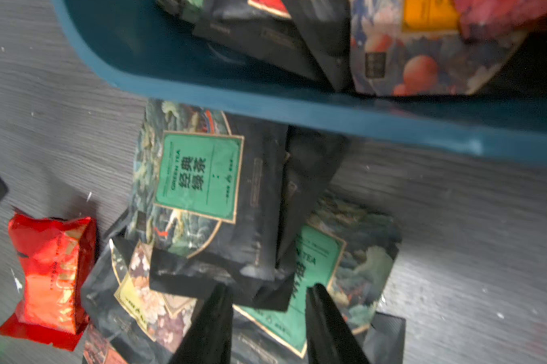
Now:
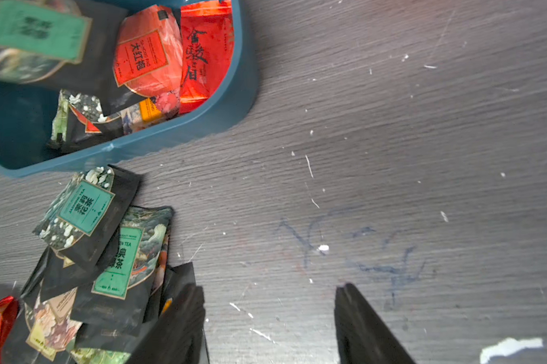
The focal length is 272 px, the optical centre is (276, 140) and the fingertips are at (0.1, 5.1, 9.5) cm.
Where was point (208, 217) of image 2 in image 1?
[471, 270]
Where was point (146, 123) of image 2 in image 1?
[409, 34]
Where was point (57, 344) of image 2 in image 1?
[168, 345]
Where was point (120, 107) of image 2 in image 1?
out of view
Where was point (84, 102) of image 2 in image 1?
out of view
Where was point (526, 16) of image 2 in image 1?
out of view
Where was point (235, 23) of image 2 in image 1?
out of view
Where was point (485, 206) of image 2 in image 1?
out of view
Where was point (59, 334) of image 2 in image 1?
[171, 332]
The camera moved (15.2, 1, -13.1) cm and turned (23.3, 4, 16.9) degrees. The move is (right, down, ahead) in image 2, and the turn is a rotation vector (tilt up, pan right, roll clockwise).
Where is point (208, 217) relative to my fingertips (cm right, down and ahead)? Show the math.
Same point in image 1: (471, 270)
Lens distortion: small
Without the rotation = (471, 270) rotated by (-23.3, -4, -16.9) degrees = (546, 346)
Disparity in x = 546 − 208 = 338 px
Pixels from centre = 546 − 276 = 270 px
Depth = (focal length × move right − pixels from centre × move ahead) / disparity = (272 × 15.2 − 270 × (-13.1)) / 338 = (4134.4 − (-3537)) / 338 = 7671.4 / 338 = 22.7 cm
Right of the camera ≈ -5.7 cm
Down from the camera ≈ 6.0 cm
Offset = (right, down, depth) − fingertips = (-5.7, 6.0, 22.7) − (0.1, 5.1, 9.5) = (-5.8, 0.9, 13.2) cm
Would closing now pinch that exact spot? no
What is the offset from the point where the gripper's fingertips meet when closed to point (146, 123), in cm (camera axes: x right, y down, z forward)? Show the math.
Same point in image 1: (409, 34)
Lens distortion: small
Without the rotation = (409, 34) rotated by (-23.3, -4, -16.9) degrees = (359, 122)
Disparity in x = 359 − 146 = 213 px
Pixels from centre = 359 − 276 = 83 px
Depth = (focal length × move right − pixels from centre × move ahead) / disparity = (272 × 15.2 − 83 × (-13.1)) / 213 = (4134.4 − (-1087.3)) / 213 = 5221.7 / 213 = 24.5 cm
Right of the camera = (x − centre x) × depth / focal length = (146 − 276) × 24.5 / 272 = -11.7 cm
Down from the camera = (y − centre y) × depth / focal length = (123 − 140) × 24.5 / 272 = -1.5 cm
Offset = (right, down, depth) − fingertips = (-11.7, -1.5, 24.5) − (0.1, 5.1, 9.5) = (-11.8, -6.6, 15.0) cm
Would closing now pinch that exact spot? no
